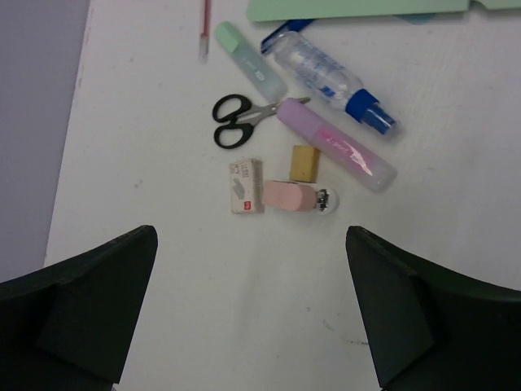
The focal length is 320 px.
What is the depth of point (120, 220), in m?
0.461
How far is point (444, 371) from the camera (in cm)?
7.3
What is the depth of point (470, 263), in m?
0.220
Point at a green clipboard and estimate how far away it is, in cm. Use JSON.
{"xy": [319, 12], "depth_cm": 28.8}
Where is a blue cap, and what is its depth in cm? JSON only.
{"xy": [362, 106], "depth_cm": 24.2}
